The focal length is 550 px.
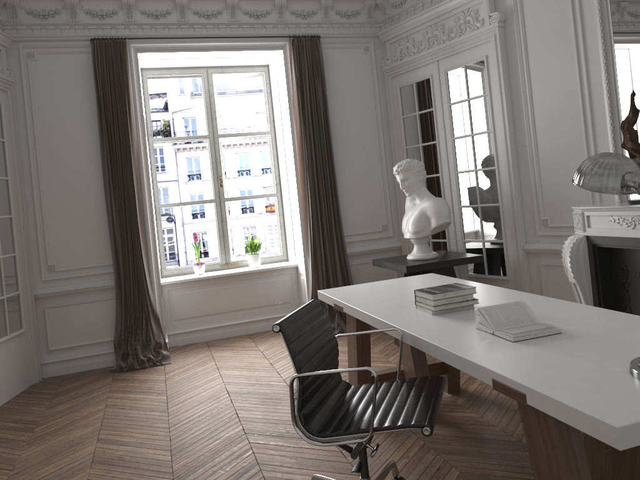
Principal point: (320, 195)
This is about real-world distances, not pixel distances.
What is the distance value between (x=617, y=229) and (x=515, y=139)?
56.4 inches

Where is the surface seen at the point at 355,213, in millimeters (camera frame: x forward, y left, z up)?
(6066, -388, -201)

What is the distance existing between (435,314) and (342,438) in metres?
0.92

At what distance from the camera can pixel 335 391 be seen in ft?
8.01

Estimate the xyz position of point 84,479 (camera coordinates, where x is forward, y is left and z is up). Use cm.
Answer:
(300, 128, -154)

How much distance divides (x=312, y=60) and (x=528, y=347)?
4397 millimetres

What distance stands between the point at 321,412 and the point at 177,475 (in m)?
1.21

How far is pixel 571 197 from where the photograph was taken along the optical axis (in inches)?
175

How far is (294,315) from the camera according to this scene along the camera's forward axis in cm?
229

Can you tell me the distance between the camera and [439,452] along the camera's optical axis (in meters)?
2.90

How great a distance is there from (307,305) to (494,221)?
3.07 m

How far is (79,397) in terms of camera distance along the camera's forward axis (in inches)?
174

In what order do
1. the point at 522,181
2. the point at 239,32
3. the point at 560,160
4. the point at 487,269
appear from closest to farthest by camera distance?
the point at 560,160 → the point at 522,181 → the point at 487,269 → the point at 239,32

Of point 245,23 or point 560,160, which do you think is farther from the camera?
point 245,23

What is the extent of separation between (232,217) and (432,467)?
6.83m

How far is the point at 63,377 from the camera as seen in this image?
16.5 ft

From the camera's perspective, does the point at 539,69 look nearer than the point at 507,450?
No

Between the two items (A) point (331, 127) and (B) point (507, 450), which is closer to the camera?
(B) point (507, 450)

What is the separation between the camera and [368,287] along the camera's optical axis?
149 inches

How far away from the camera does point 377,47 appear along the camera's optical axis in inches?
245

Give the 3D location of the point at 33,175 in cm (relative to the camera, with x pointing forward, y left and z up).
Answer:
(514, 267, 18)

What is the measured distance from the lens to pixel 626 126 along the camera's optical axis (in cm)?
366

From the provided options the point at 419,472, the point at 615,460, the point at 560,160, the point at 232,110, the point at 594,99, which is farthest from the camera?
the point at 232,110
